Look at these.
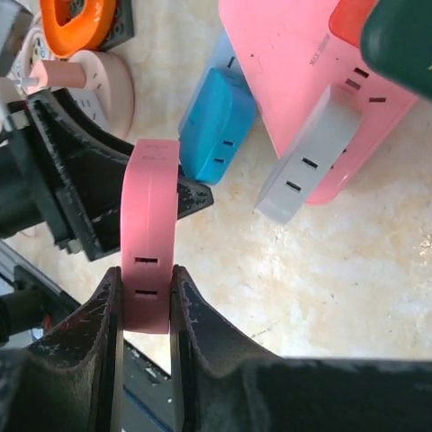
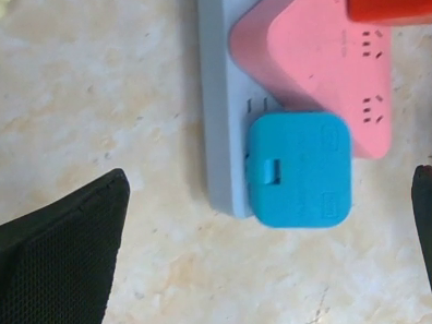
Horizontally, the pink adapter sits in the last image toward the right.
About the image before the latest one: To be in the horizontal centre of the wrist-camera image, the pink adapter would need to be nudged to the right.
